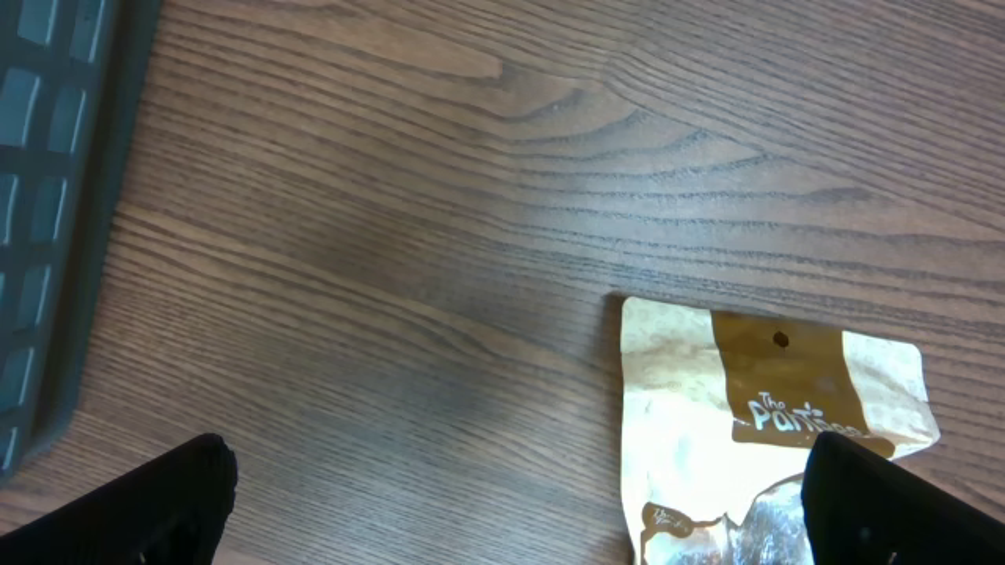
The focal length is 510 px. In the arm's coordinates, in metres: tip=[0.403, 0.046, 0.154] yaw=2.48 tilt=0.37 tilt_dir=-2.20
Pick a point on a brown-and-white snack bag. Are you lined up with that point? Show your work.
Brown-and-white snack bag: pixel (741, 382)
Spot straight below the gripper: (506, 322)
Offset right in the image ≈ 0.112 m
Offset up in the image ≈ -0.024 m
Image right, in the arm's axes = (cos(yaw), sin(yaw)) = (cos(2.48), sin(2.48)) = (-0.789, 0.614)
Image up, in the arm's axes = (-sin(yaw), cos(yaw)) = (-0.614, -0.789)
Move = offset right * image right + offset up * image up = 0.112 * (-0.789, 0.614) + (-0.024) * (-0.614, -0.789) = (-0.074, 0.088) m
Target = tip + move = (0.403, 0.046) + (-0.074, 0.088) = (0.329, 0.134) m
Length of the move = sqrt((-0.074)^2 + 0.088^2) = 0.115 m
Lined up (within 0.02 m)? 0.115 >= 0.02, so no
